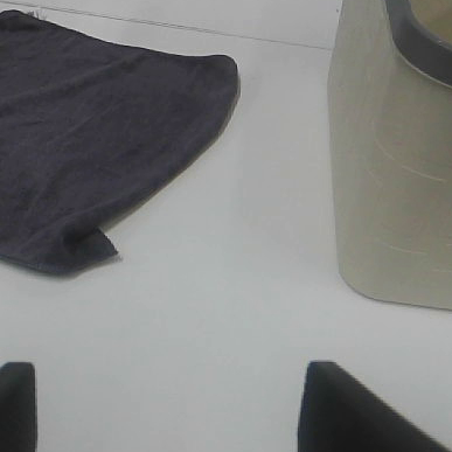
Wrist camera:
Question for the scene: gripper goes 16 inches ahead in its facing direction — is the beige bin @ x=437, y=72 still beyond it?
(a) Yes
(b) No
b

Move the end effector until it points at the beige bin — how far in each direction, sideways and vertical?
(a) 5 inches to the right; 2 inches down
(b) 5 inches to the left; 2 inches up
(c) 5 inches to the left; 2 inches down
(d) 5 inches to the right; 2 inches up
d

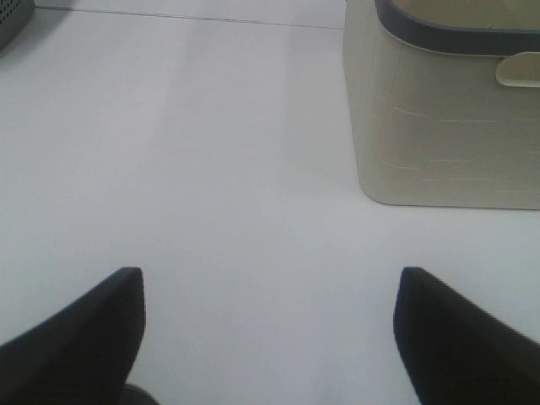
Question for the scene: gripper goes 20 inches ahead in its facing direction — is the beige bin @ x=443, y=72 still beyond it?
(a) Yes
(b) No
b

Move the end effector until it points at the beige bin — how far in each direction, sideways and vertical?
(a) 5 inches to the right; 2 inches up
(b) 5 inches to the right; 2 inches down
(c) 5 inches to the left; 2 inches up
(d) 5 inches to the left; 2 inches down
a

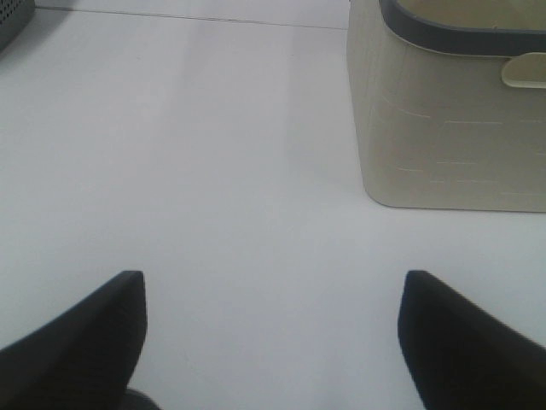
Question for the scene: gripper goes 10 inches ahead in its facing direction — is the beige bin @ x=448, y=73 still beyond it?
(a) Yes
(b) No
b

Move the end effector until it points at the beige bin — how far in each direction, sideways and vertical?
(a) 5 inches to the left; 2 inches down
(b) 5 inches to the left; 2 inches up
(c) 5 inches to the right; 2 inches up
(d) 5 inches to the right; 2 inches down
c

